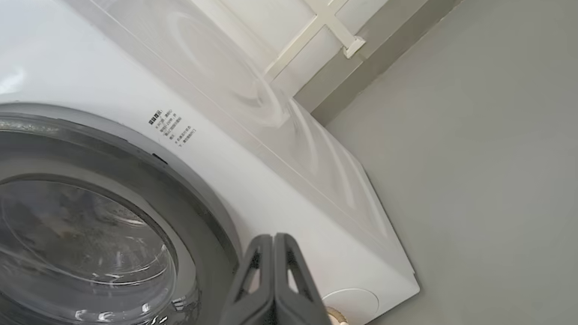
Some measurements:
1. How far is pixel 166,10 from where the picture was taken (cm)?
Roughly 60.4 centimetres.
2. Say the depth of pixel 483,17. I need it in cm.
Maybe 105.7 centimetres.
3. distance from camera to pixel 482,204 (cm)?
Pixel 482,204 sits about 66.8 centimetres away.
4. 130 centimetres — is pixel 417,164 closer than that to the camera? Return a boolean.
True
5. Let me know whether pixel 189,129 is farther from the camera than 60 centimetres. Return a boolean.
False
